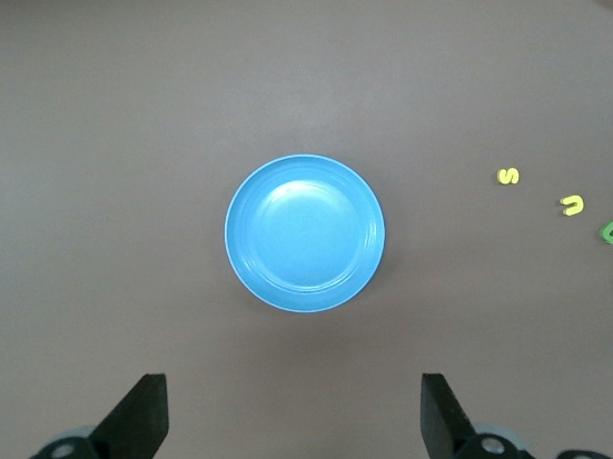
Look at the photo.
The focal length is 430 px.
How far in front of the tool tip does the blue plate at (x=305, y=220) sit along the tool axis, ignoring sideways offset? about 38.8cm
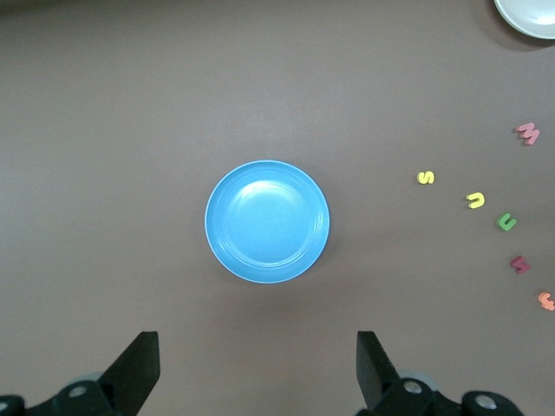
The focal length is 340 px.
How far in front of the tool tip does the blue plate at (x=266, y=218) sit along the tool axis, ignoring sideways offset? about 38.9cm
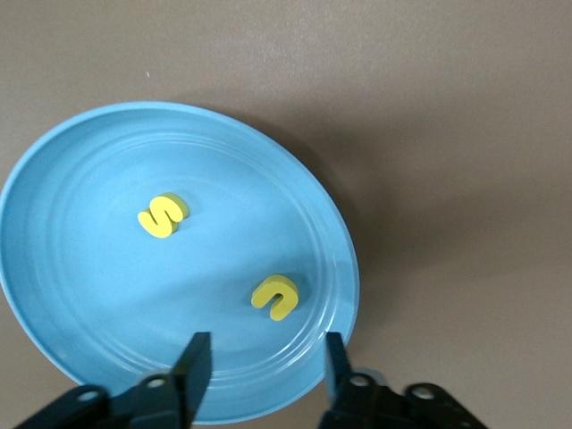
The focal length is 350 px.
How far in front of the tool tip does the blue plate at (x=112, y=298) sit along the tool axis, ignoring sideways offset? about 4.7cm
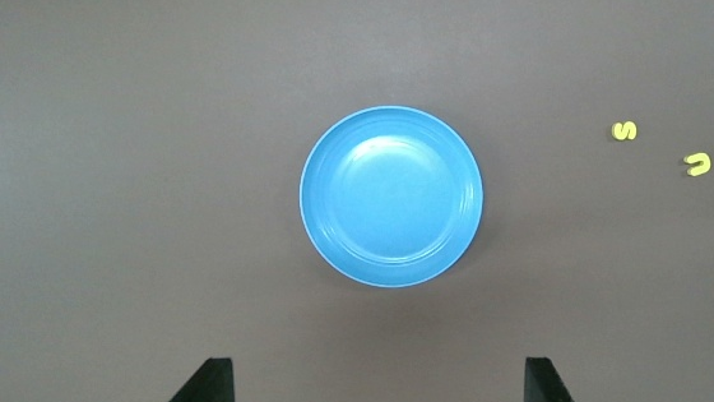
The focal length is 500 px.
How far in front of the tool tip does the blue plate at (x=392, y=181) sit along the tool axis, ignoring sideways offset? about 38.9cm
